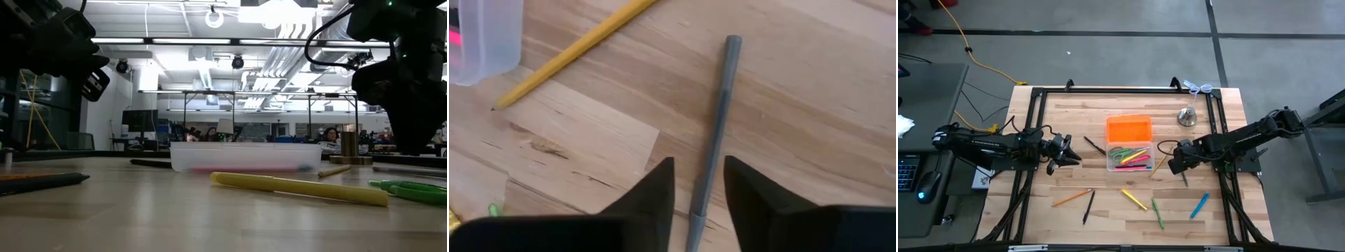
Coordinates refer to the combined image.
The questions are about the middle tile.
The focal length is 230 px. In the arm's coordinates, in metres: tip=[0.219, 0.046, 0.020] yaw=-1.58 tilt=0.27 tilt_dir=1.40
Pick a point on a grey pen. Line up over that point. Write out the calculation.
Grey pen: pixel (715, 122)
Spot straight below the gripper: (708, 142)
Gap right in the picture ≈ 0.004 m
Gap up in the picture ≈ 0.012 m
Picture right, in the arm's axes = (cos(yaw), sin(yaw)) = (cos(-1.58), sin(-1.58)) = (-0.009, -1.000)
Picture up, in the arm's axes = (-sin(yaw), cos(yaw)) = (1.000, -0.009)
Move = gap right × picture right + gap up × picture up = 0.004 × (-0.009, -1.000) + 0.012 × (1.000, -0.009) = (0.012, -0.004) m
New position = tip + move = (0.219, 0.046) + (0.012, -0.004) = (0.231, 0.042) m
Length of the move = √(0.012² + (-0.004)²) = 0.013 m
Lined up already (within 0.02 m)? 0.013 < 0.02, so yes
